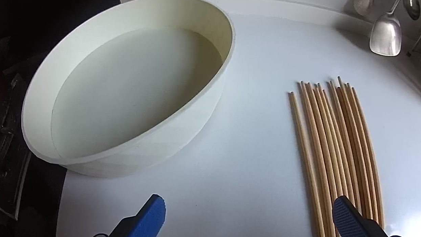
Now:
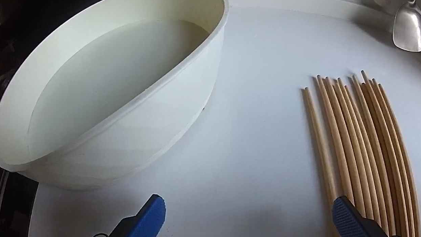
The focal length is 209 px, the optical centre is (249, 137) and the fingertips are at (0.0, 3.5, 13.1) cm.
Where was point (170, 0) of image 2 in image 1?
[176, 11]
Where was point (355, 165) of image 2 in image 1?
[330, 159]
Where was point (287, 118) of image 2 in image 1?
[276, 120]
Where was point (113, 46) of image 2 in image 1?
[127, 51]
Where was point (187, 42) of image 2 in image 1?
[196, 53]
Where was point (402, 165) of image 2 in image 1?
[367, 160]
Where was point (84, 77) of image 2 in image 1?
[103, 80]
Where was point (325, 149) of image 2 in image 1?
[307, 146]
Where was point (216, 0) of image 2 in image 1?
[221, 18]
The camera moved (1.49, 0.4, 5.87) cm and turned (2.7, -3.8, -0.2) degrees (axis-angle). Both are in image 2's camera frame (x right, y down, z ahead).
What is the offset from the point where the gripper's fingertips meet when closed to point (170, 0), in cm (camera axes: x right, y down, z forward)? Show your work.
Match in image 1: (176, 11)
Lens distortion: too large to triangulate
Depth by eye ≈ 22.5 cm
Right of the camera ≈ -10.7 cm
Down from the camera ≈ -18.6 cm
Offset = (right, down, depth) − fingertips = (-10.7, -18.6, 22.5) − (0.0, 3.5, 13.1) = (-10.7, -22.1, 9.4) cm
If I closed now, would that point be between the fingertips? no
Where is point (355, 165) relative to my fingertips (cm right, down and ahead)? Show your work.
Match in image 1: (330, 159)
Lens distortion: too large to triangulate
Depth by eye ≈ 16.1 cm
Right of the camera ≈ 9.1 cm
Down from the camera ≈ 2.3 cm
Offset = (right, down, depth) − fingertips = (9.1, 2.3, 16.1) − (0.0, 3.5, 13.1) = (9.1, -1.2, 3.0) cm
If I closed now, would that point be between the fingertips? no
